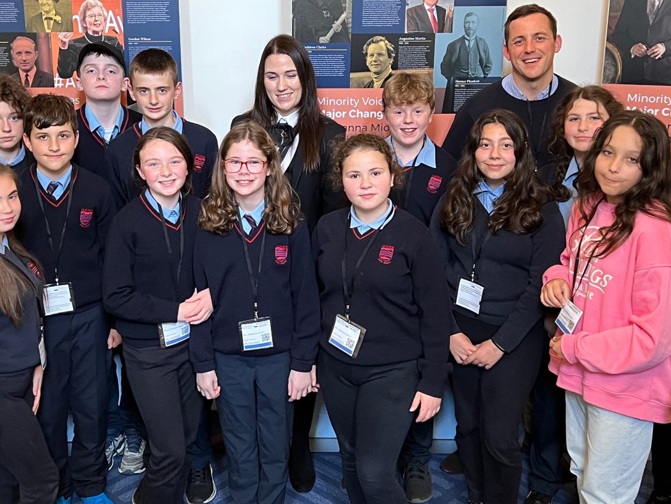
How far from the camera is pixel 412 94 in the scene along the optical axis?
2.87 m

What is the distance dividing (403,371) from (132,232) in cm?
109

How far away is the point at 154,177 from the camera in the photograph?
248cm

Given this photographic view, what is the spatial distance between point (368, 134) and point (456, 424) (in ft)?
4.88

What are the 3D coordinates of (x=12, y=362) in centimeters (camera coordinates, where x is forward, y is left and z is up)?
(238, 111, -38)

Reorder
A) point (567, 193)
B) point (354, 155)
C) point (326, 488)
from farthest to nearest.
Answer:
point (326, 488) → point (567, 193) → point (354, 155)

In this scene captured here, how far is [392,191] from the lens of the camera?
2857mm

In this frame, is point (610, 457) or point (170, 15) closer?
point (610, 457)

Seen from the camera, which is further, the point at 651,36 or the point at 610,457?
the point at 651,36

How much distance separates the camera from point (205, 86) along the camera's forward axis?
4.01 metres

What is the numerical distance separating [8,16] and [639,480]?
350 cm

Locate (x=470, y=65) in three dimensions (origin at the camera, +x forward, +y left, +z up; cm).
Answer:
(379, -72, 99)

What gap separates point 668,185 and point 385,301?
986mm

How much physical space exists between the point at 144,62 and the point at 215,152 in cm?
51

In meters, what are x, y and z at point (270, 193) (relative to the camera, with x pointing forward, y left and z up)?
(2.55, 0.24, 0.22)

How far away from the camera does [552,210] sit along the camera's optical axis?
2675mm

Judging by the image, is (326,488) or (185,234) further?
(326,488)

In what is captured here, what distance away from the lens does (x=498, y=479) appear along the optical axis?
2918mm

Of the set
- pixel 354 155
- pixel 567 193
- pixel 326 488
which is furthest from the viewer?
pixel 326 488

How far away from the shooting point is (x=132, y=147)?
308 centimetres

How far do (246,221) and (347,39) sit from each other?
1.58 meters

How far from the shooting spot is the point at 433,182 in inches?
118

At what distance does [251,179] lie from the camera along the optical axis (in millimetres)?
2466
